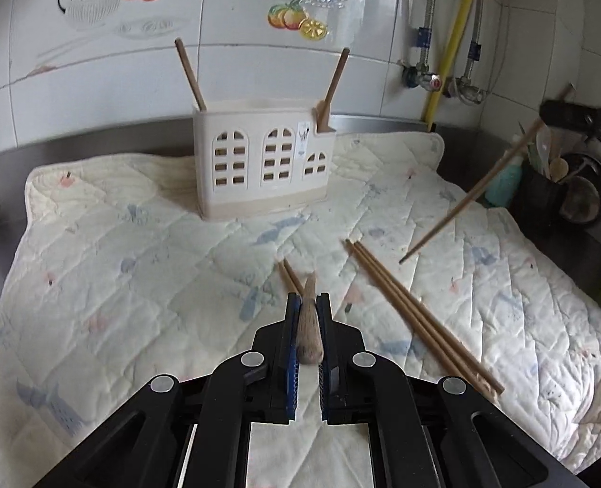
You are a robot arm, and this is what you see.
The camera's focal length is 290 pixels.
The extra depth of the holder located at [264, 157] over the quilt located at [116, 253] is 2.2 in.
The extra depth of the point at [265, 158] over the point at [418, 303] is 3.0 in.
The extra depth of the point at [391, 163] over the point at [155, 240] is 8.4 in.
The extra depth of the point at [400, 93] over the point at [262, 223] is 4.6 in.
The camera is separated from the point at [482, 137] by 23.5 in.
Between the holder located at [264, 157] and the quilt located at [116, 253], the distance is 8.5 in.
